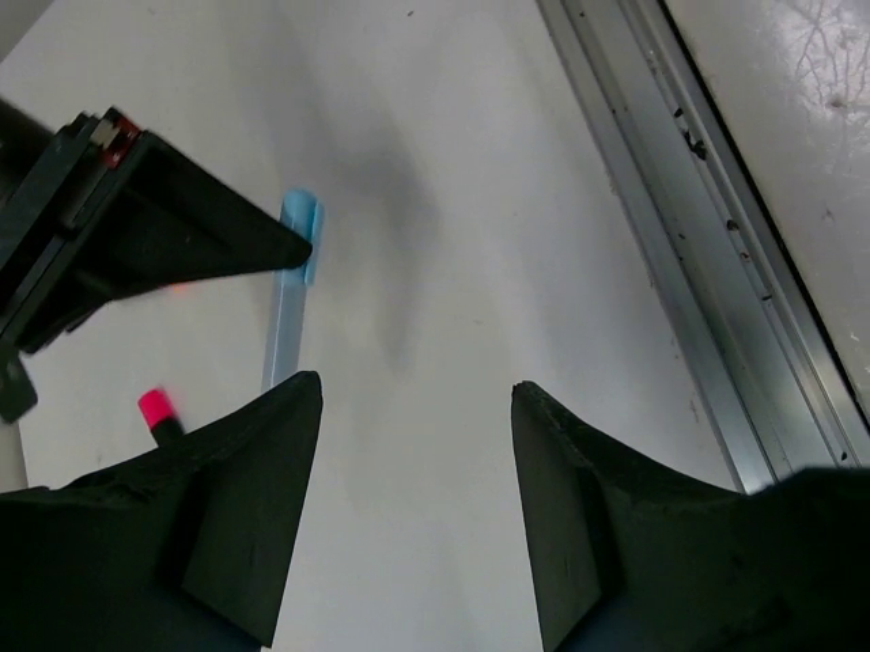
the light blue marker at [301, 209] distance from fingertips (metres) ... 0.136
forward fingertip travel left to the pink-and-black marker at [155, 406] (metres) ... 0.170
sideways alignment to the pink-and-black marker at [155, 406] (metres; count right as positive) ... -0.250
